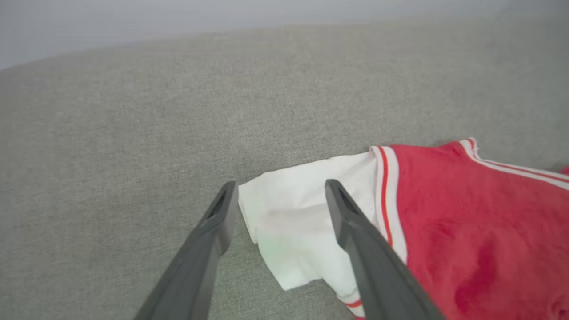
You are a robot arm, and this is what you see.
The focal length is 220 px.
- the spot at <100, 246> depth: 15.8 centimetres.
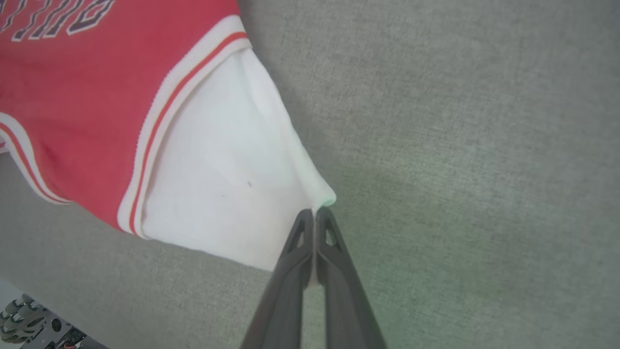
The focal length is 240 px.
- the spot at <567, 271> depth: 11.2 centimetres.
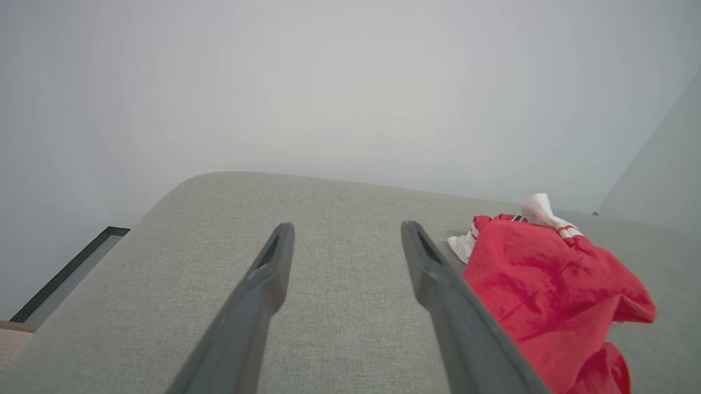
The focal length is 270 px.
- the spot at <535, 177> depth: 66.9 centimetres.
